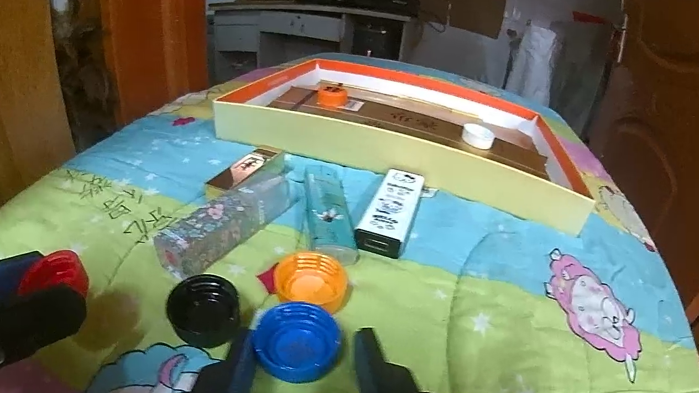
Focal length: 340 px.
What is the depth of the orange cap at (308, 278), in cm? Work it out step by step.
Real size ≈ 3.3 cm
Edge pixels: (273, 270), (348, 288)
Apparent size = √((348 − 273)² + (288 − 270)²) = 77 px
Distance from the camera = focal length × real size / apparent size = 340 × 3.3 / 77 = 14.6 cm
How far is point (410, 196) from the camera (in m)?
0.193
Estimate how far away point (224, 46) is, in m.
1.812
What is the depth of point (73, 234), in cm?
16.7
